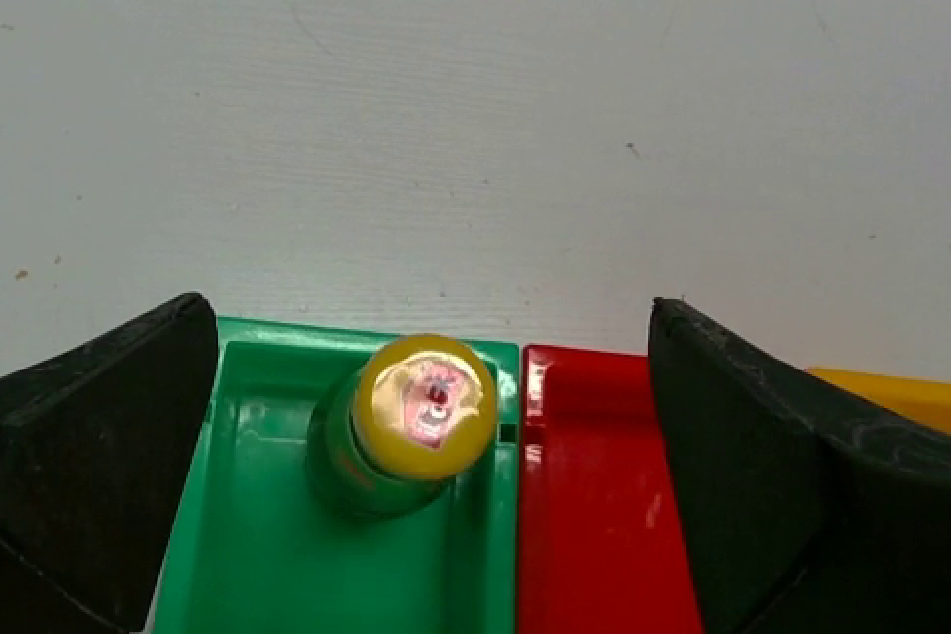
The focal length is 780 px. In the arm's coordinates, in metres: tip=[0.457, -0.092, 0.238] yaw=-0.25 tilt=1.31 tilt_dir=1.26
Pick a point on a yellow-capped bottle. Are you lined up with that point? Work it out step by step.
Yellow-capped bottle: pixel (395, 430)
Going straight down, the gripper lands at: (404, 355)
Offset right in the picture ≈ -0.002 m
Offset up in the picture ≈ -0.017 m
Picture right, in the arm's axes = (cos(yaw), sin(yaw)) = (cos(-0.25), sin(-0.25)) = (0.969, -0.247)
Picture up, in the arm's axes = (-sin(yaw), cos(yaw)) = (0.247, 0.969)
Move = offset right × picture right + offset up × picture up = -0.002 × (0.969, -0.247) + (-0.017) × (0.247, 0.969) = (-0.006, -0.016) m
Target = tip + move = (0.457, -0.092) + (-0.006, -0.016) = (0.451, -0.108) m
Distance to move = √((-0.006)² + (-0.016)²) = 0.017 m
Lined up (within 0.02 m)? 0.017 < 0.02, so yes
